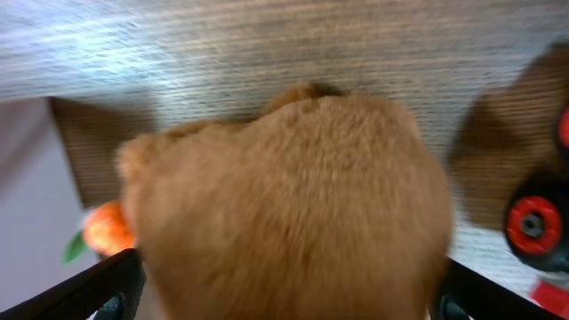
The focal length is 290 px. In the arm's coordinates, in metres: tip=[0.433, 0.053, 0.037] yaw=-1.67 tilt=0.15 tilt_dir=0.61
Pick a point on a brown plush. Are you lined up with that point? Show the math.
Brown plush: at (289, 210)
Going straight down, the gripper lands at: (291, 198)
Gap right in the image ≈ 0.003 m
Gap up in the image ≈ 0.023 m (as if seen from straight overhead; perspective puts the point's pixel below the landing spot)
Image right, in the arm's axes = (cos(yaw), sin(yaw)) = (cos(-1.67), sin(-1.67)) = (-0.099, -0.995)
Image up, in the arm's axes = (-sin(yaw), cos(yaw)) = (0.995, -0.099)
Move = gap right × image right + gap up × image up = 0.003 × (-0.099, -0.995) + 0.023 × (0.995, -0.099) = (0.023, -0.005) m
Goal = tip + move = (0.433, 0.053) + (0.023, -0.005) = (0.456, 0.048) m
Distance to move = √(0.023² + (-0.005)²) = 0.024 m
Lined up (within 0.02 m)? 0.024 ≥ 0.02, so no
